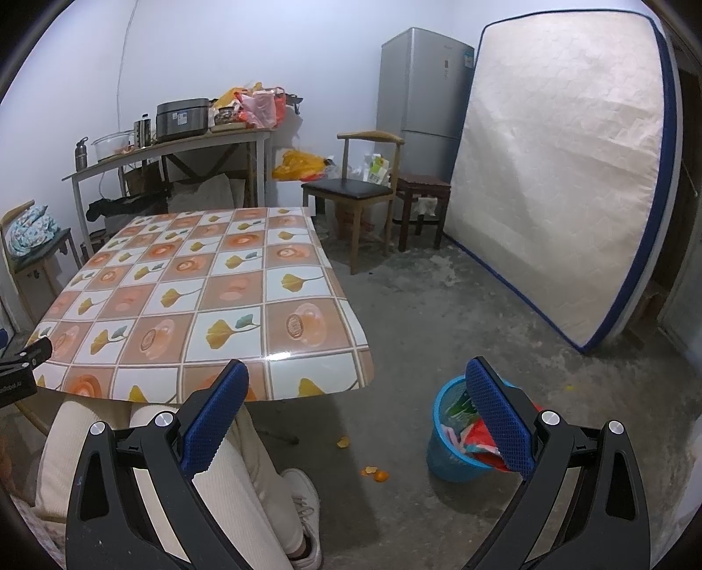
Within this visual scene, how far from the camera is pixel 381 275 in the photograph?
142.4cm

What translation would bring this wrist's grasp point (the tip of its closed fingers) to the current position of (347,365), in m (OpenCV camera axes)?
(-0.013, 0.050, 0.165)

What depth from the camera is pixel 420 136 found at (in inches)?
69.38

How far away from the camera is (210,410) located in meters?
0.07

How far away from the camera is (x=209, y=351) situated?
0.27 m

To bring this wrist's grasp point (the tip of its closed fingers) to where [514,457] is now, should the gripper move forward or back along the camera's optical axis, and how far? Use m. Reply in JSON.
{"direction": "back", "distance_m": 0.068}

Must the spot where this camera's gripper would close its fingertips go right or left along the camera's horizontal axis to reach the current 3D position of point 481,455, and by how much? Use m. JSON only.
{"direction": "right", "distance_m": 0.250}

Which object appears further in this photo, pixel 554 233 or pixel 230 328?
pixel 554 233

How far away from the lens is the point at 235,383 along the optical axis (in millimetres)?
97

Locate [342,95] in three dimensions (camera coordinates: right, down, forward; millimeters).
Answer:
(-136, -1678, 1919)

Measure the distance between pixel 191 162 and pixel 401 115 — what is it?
1.64 metres

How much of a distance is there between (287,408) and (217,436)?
741 mm

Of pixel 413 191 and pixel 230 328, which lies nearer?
pixel 230 328

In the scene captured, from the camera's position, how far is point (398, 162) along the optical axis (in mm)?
1331

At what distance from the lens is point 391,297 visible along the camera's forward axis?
1.26 metres

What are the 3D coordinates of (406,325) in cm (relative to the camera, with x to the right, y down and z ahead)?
(20.0, 15.0, 109.5)

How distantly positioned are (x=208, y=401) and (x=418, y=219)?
1918 millimetres

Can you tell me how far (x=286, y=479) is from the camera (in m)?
0.50

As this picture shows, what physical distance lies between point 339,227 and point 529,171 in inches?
47.79

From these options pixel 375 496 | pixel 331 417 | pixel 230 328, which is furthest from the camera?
pixel 331 417

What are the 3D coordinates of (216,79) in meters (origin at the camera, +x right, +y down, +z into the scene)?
(-1.185, -1.753, 1.521)

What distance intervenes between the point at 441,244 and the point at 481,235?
0.33 meters

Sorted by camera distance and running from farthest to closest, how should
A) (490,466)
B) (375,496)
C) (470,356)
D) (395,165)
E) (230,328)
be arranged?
(395,165), (470,356), (375,496), (490,466), (230,328)

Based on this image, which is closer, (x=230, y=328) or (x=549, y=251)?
(x=230, y=328)

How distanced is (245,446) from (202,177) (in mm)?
2010

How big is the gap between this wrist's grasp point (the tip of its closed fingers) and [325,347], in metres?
0.18

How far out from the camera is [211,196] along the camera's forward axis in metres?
1.43
